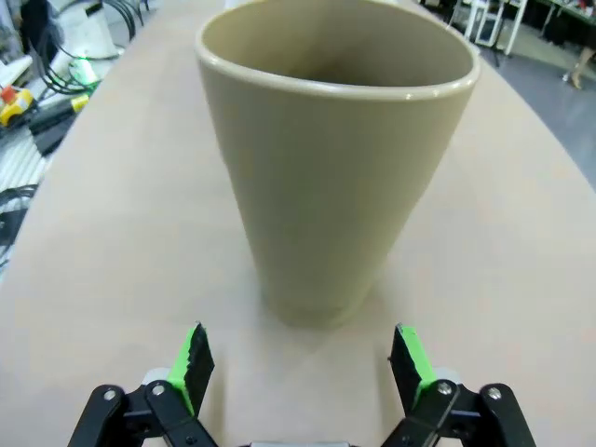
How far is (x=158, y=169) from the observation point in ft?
0.903

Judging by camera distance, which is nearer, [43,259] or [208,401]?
[208,401]

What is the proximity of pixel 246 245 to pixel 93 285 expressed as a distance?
115 millimetres

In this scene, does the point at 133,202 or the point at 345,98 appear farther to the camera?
the point at 133,202

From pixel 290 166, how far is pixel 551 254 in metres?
0.255

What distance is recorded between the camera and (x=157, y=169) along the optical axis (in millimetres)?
275

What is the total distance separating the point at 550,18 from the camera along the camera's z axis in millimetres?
2787

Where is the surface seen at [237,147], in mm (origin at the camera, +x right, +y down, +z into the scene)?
(-18, -26, 96)

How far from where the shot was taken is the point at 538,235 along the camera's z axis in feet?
0.782

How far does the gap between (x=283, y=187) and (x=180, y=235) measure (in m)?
0.158

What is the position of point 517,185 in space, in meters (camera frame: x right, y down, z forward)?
(0.206, -0.046, 0.272)

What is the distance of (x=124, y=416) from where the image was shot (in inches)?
3.22

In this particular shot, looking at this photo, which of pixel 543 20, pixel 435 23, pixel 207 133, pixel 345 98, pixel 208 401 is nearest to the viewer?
pixel 345 98

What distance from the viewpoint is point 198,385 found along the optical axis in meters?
0.116

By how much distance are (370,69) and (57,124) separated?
712 mm

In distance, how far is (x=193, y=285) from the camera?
0.693 feet

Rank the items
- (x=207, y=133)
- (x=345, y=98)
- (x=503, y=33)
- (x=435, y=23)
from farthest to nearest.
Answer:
(x=503, y=33)
(x=207, y=133)
(x=435, y=23)
(x=345, y=98)

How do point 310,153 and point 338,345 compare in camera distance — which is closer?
point 310,153

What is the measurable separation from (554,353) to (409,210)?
176mm

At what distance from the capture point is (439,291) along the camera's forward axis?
0.691 feet

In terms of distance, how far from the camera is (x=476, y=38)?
244.6cm

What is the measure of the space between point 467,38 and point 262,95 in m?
3.166

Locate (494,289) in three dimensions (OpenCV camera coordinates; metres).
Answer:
(0.138, 0.038, 0.211)
